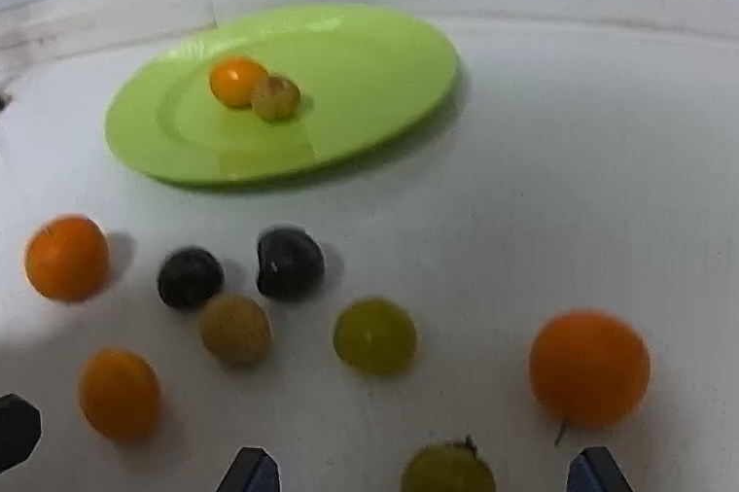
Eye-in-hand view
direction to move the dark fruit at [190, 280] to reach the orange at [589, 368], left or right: right
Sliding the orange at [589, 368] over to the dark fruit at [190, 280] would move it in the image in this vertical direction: up.
